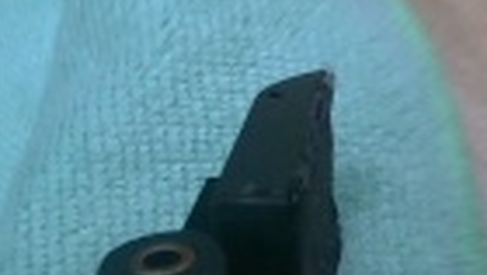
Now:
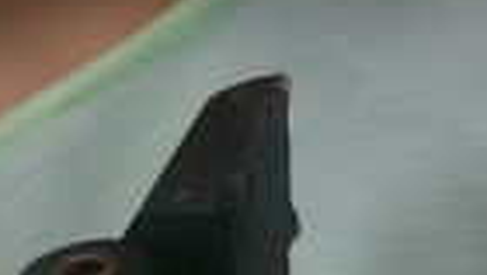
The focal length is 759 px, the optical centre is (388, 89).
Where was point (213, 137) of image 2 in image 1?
on the gripper
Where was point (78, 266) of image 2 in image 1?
on the gripper
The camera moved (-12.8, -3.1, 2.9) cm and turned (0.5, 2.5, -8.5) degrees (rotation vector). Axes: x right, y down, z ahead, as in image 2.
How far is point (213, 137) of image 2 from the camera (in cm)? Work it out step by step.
In image 1: it moves with the camera, so can't triangulate
Depth ≈ 8.3 cm
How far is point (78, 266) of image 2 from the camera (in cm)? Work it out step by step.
In image 1: it moves with the camera, so can't triangulate
Depth ≈ 6.6 cm
